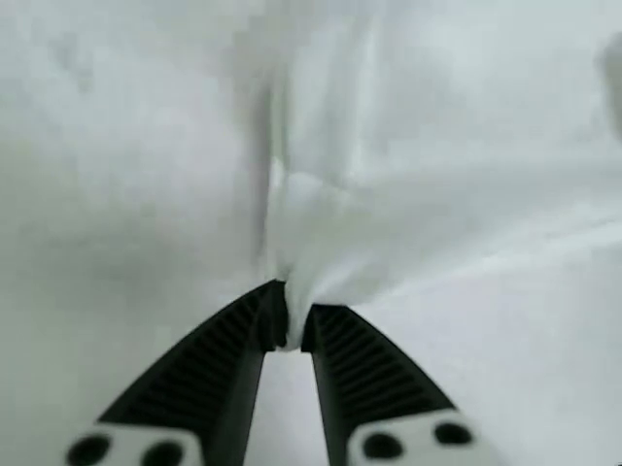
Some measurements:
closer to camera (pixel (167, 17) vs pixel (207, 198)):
Pixel (167, 17)
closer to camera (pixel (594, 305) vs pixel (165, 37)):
Pixel (165, 37)
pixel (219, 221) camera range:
13.9 cm
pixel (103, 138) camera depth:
12.6 cm
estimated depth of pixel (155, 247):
14.2 cm
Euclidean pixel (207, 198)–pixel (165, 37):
4.6 cm
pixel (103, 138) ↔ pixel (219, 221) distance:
4.0 cm
